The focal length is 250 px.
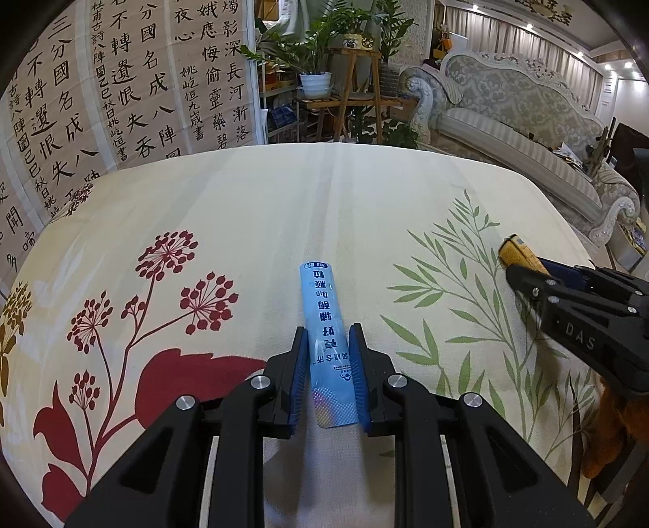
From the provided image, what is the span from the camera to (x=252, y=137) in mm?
929

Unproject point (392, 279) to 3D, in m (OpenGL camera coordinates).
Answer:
(0.041, -0.004, -0.154)

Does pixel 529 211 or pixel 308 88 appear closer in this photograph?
pixel 529 211

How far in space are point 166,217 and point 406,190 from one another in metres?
0.230

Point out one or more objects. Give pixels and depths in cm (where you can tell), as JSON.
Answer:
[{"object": "calligraphy screen", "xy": [122, 81]}, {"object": "flowered tablecloth", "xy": [325, 195], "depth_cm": 21.0}, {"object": "blue sachet", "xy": [321, 301], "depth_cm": 12.8}]

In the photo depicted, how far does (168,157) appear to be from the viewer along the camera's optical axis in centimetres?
67.8

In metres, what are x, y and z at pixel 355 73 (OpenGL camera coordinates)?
(0.152, 1.107, -1.045)

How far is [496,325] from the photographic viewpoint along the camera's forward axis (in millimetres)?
132

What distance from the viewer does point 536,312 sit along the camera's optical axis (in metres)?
0.136

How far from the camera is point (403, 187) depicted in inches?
8.81

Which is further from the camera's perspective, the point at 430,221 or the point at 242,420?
the point at 430,221

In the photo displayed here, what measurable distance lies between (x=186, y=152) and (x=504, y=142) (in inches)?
63.83

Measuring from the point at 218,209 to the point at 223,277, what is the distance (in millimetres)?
80

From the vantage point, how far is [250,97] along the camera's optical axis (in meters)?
0.792

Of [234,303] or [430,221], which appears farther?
[430,221]

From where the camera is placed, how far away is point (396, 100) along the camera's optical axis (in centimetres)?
108.3

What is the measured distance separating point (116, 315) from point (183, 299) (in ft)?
0.197

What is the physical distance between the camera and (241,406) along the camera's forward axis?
0.205ft
